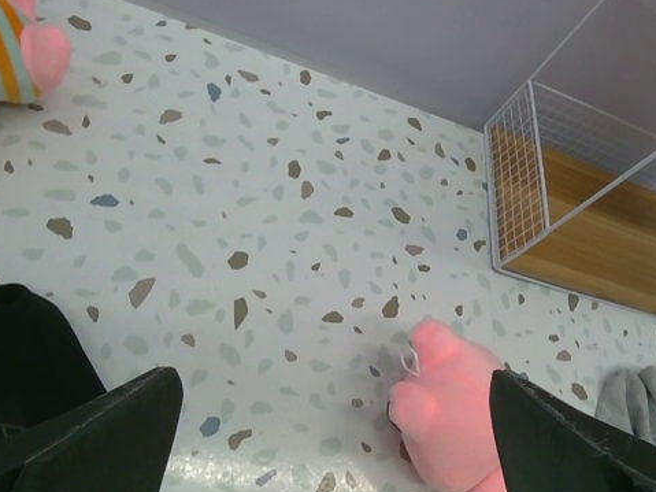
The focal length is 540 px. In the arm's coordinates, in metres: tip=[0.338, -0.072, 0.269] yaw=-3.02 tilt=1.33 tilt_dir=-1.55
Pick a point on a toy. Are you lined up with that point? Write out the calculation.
Toy: at (438, 407)
Where the gripper would land if lowered straight down: (197, 488)
Gap right in the picture ~ 0.145 m
Gap up in the picture ~ 0.053 m
Picture right, in the arm's axes = (cos(yaw), sin(yaw)) = (cos(-3.02), sin(-3.02)) = (-0.993, -0.121)
Picture up, in the arm's axes = (-sin(yaw), cos(yaw)) = (0.121, -0.993)
Move = gap right * picture right + gap up * picture up = 0.145 * (-0.993, -0.121) + 0.053 * (0.121, -0.993) = (-0.138, -0.070) m
Goal = tip + move = (0.338, -0.072) + (-0.138, -0.070) = (0.200, -0.142) m
Distance to move = sqrt((-0.138)**2 + (-0.070)**2) = 0.155 m
Lined up (within 0.02 m)? 0.155 >= 0.02, so no
